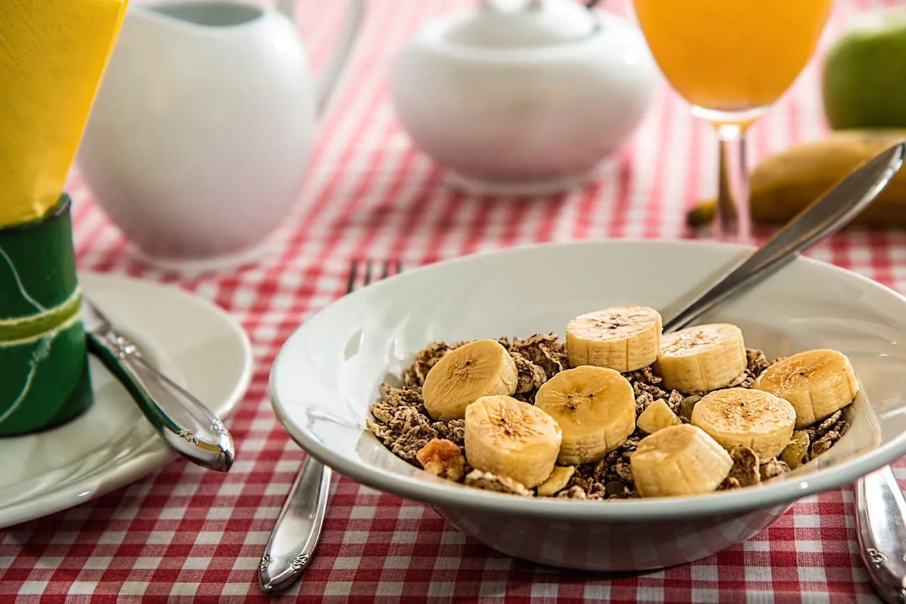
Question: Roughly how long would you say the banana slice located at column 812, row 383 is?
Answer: 3.3 cm.

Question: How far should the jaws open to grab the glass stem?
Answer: 1.4 cm.

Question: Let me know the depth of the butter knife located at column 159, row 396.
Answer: 55.5 cm.

